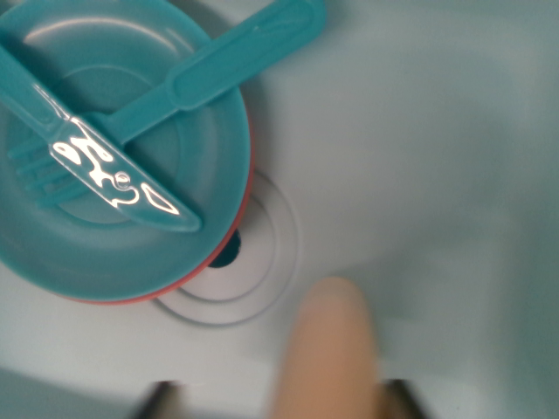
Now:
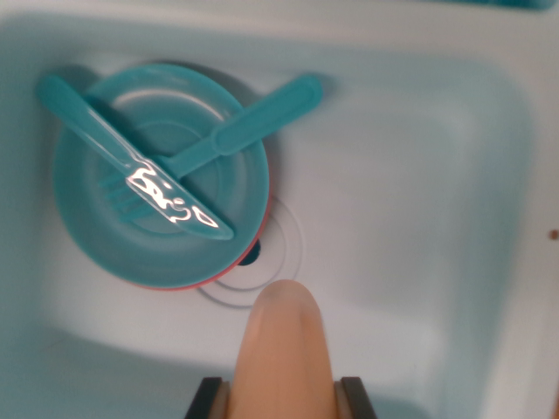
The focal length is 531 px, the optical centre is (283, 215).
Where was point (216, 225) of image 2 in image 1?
[176, 211]
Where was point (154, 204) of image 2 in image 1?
[88, 182]
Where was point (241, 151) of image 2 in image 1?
[210, 104]
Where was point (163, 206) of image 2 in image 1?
[101, 184]
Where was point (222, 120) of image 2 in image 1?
[181, 57]
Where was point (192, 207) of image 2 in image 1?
[142, 185]
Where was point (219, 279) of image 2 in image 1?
[183, 287]
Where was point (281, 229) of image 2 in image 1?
[269, 217]
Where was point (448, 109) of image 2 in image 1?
[506, 42]
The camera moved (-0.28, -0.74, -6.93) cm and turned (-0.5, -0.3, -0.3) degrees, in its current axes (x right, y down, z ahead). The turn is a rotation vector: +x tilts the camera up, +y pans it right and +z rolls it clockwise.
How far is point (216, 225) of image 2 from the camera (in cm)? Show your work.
In image 1: (176, 211)
Lens distortion: small
Corrected for the turn = (176, 211) rotated by (0.5, 0.3, 0.3) degrees = (179, 206)
Shift in x = 179 − 216 = -37 px
Pixels from centre = 179 − 283 = -104 px
Depth = (focal length × move right − pixels from centre × move ahead) / shift = (531 × (-0.28) − (-104) × (-6.93)) / (-37) = (-148.68 − 720.72) / (-37) = -869.4 / (-37) = 23.5 cm
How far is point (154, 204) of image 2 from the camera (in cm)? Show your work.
In image 1: (88, 182)
Lens distortion: small
Corrected for the turn = (88, 182) rotated by (0.5, 0.3, 0.3) degrees = (91, 176)
Shift in x = 91 − 154 = -63 px
Pixels from centre = 91 − 283 = -192 px
Depth = (focal length × move right − pixels from centre × move ahead) / shift = (531 × (-0.28) − (-192) × (-6.93)) / (-63) = (-148.68 − 1330.56) / (-63) = -1479.24 / (-63) = 23.5 cm
